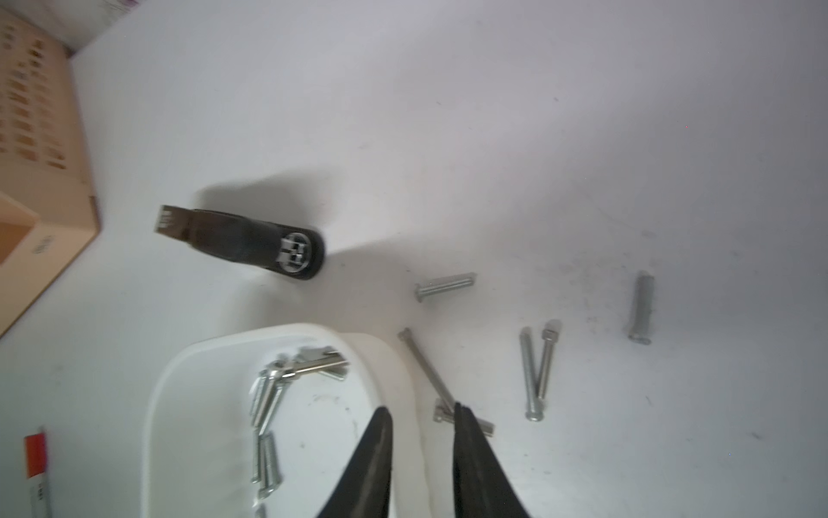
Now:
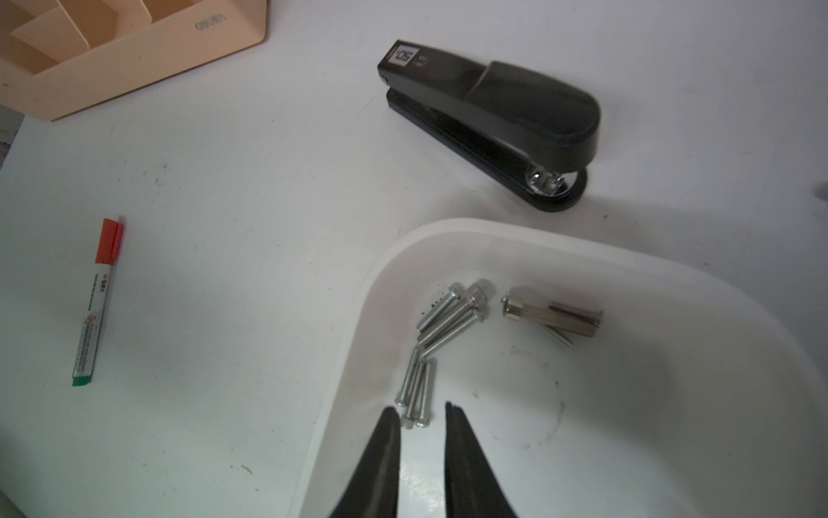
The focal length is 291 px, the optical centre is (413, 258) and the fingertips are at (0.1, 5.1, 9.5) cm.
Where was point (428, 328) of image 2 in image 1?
[258, 411]
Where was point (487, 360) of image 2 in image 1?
[302, 414]
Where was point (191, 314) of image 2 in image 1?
[111, 482]
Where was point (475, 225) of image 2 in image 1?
[206, 345]
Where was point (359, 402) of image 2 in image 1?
[213, 497]
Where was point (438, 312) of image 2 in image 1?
[260, 395]
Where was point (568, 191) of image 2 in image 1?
[306, 263]
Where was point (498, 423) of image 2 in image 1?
[322, 459]
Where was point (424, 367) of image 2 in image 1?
[262, 443]
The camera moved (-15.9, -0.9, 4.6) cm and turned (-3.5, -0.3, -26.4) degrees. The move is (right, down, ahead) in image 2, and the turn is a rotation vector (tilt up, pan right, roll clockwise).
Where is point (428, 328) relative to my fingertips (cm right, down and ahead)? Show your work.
Match in image 1: (258, 411)
Lens distortion: small
Corrected for the turn = (258, 411) rotated by (3.5, 0.3, 26.4) degrees = (217, 308)
Parallax in x = 217 - 428 = -211 px
Pixels from centre = 217 - 413 = -196 px
Depth = (focal length * move right - pixels from centre * move ahead) / parallax = (291 * (-15.9) - (-196) * 4.6) / (-211) = (-4626.9 - (-901.6)) / (-211) = -3725.3 / (-211) = 17.7 cm
Right of the camera ≈ 0.9 cm
Down from the camera ≈ 4.0 cm
Offset = (right, down, depth) - fingertips = (0.9, 4.0, 17.7) - (0.1, 5.1, 9.5) = (0.8, -1.1, 8.2) cm
Would the fingertips close on that exact spot? no
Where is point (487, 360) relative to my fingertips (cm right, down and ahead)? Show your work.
Match in image 1: (302, 414)
Lens distortion: small
Corrected for the turn = (302, 414) rotated by (3.5, 0.3, 26.4) degrees = (254, 329)
Parallax in x = 254 - 487 = -233 px
Pixels from centre = 254 - 413 = -159 px
Depth = (focal length * move right - pixels from centre * move ahead) / parallax = (291 * (-15.9) - (-159) * 4.6) / (-233) = (-4626.9 - (-731.4)) / (-233) = -3895.5 / (-233) = 16.7 cm
Right of the camera ≈ 4.3 cm
Down from the camera ≈ 5.5 cm
Offset = (right, down, depth) - fingertips = (4.3, 5.5, 16.7) - (0.1, 5.1, 9.5) = (4.2, 0.4, 7.2) cm
Would the fingertips close on that exact spot? no
